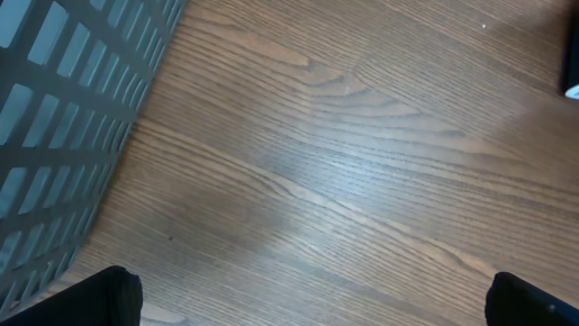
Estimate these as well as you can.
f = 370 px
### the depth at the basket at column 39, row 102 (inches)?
6.9 inches

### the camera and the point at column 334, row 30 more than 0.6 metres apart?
no

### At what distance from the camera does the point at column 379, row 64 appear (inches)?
15.0 inches

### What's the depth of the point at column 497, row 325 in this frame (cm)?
8.8 centimetres

